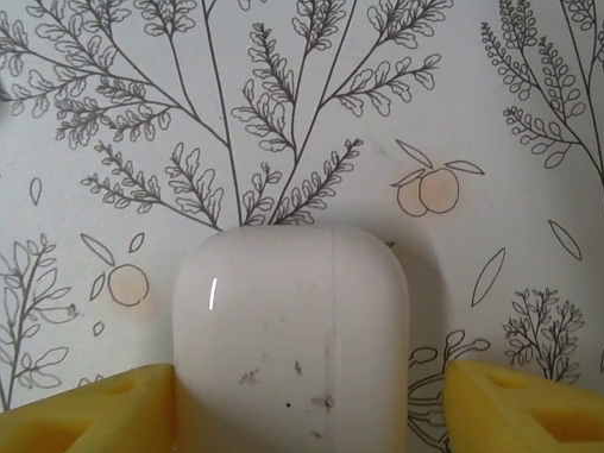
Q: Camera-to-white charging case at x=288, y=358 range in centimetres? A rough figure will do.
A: 8 cm
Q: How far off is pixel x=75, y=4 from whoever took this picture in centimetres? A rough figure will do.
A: 9 cm
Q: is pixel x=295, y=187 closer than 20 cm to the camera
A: yes
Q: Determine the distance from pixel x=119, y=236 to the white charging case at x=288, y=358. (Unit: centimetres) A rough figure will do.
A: 5 cm
